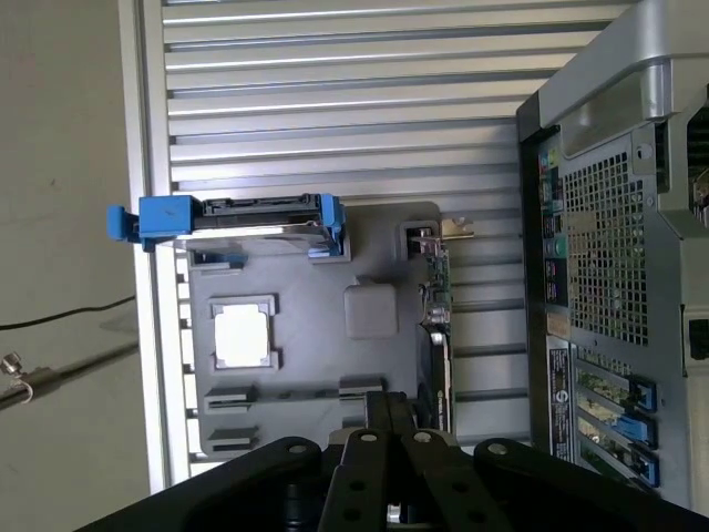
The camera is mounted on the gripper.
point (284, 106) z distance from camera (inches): 15
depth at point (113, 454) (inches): 46
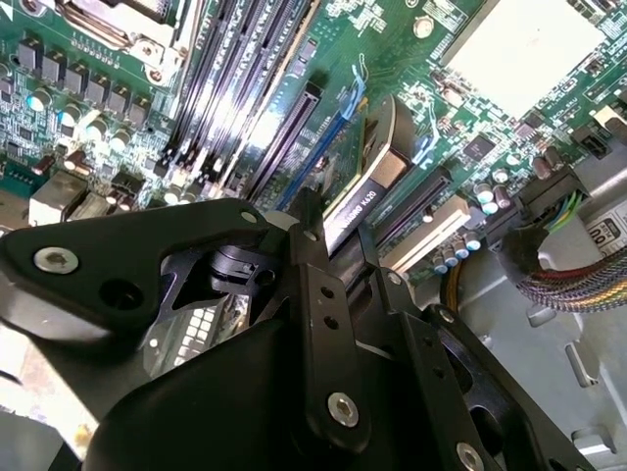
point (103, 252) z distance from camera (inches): 3
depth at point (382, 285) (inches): 5
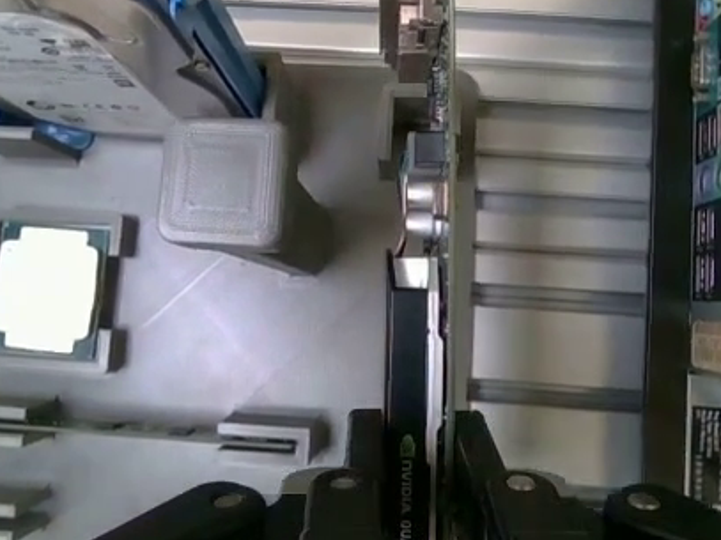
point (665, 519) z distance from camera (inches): 4
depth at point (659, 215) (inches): 11
